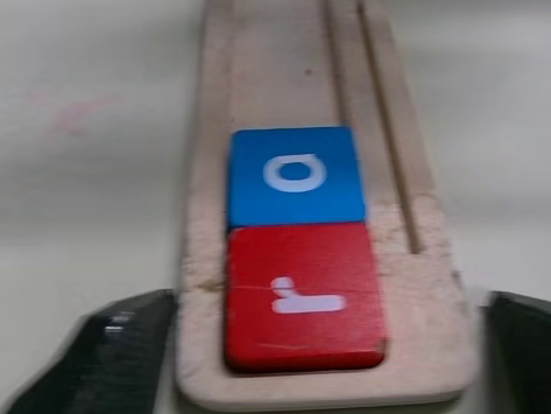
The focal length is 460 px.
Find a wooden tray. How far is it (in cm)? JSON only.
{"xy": [295, 58], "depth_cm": 13.8}
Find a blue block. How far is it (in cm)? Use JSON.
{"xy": [292, 175], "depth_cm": 10.3}
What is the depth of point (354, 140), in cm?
11.0
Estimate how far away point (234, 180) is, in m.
0.102
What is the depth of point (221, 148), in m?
0.116
